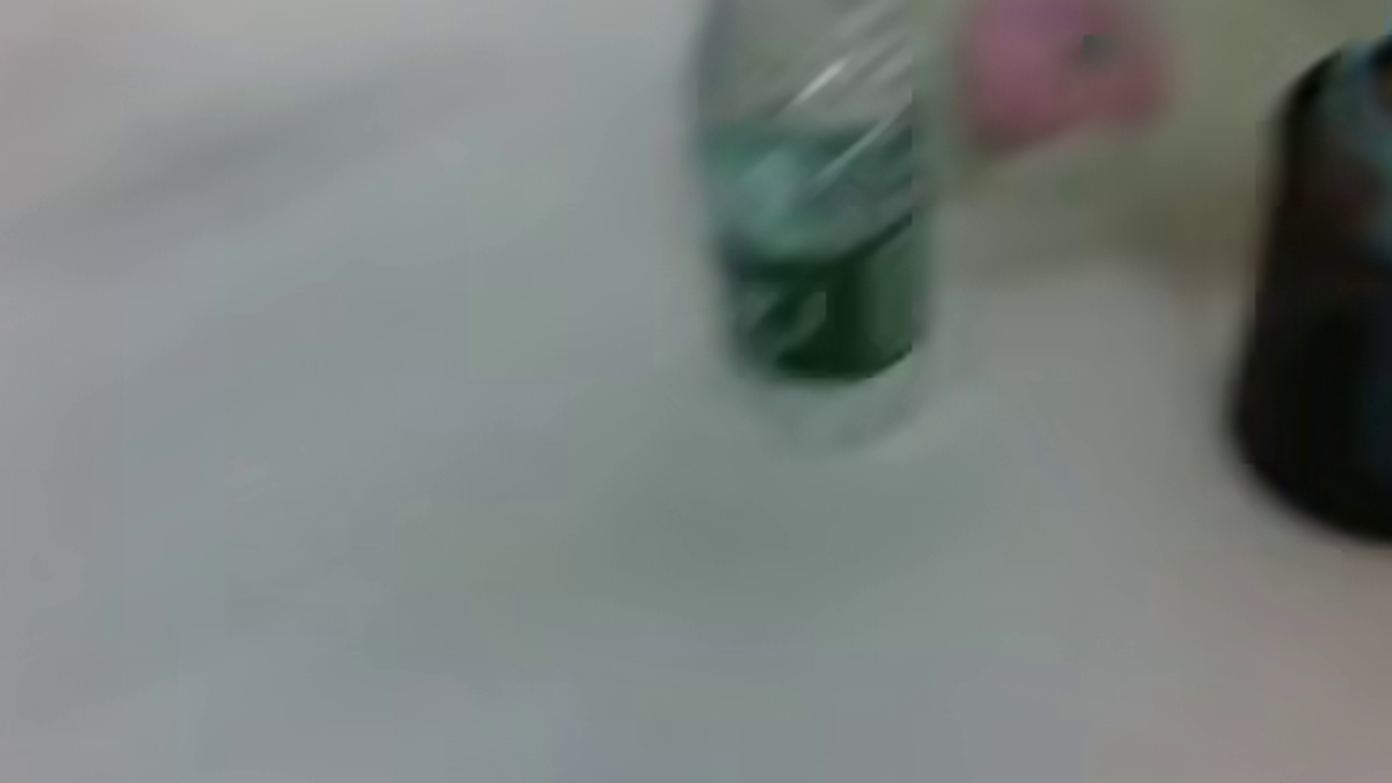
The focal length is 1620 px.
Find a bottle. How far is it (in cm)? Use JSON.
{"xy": [811, 138], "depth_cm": 38.6}
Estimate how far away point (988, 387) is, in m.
0.47
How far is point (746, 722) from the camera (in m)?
0.42
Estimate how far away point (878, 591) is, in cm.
43.9
